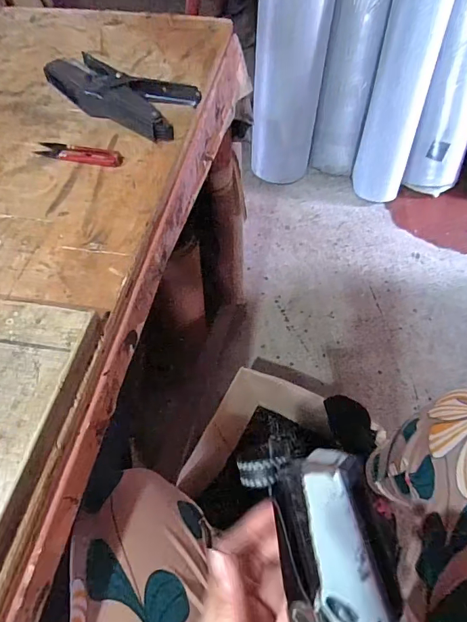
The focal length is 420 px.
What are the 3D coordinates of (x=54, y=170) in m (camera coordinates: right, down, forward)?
(-0.189, -0.149, 0.441)

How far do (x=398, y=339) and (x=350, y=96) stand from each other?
872 mm

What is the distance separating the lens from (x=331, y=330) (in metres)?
1.258

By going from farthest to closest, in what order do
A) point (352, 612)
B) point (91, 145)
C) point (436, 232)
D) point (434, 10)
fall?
point (436, 232) → point (434, 10) → point (91, 145) → point (352, 612)

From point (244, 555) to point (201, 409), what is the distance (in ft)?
2.481

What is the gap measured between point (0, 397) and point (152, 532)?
21.9cm

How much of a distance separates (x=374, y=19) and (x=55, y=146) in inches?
50.82

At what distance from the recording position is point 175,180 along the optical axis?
45.0 cm

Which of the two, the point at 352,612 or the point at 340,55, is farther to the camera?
the point at 340,55

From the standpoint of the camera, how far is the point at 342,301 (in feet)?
4.326

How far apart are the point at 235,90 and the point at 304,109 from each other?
90.7cm

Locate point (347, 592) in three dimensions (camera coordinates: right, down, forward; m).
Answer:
(0.054, 0.134, 0.199)

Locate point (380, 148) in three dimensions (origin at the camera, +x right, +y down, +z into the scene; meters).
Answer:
(0.518, -0.573, 1.468)

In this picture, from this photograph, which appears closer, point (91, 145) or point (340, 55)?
point (91, 145)

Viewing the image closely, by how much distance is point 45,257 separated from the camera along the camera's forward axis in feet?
1.203

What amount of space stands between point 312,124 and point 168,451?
125.4 cm

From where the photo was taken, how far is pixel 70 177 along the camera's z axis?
432 millimetres

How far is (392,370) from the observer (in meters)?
1.185

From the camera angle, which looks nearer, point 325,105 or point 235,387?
point 235,387

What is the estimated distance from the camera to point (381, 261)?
1.417 metres

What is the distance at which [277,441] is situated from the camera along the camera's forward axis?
39.64 inches

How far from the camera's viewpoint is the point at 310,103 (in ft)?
4.798

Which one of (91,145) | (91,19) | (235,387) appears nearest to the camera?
(91,145)
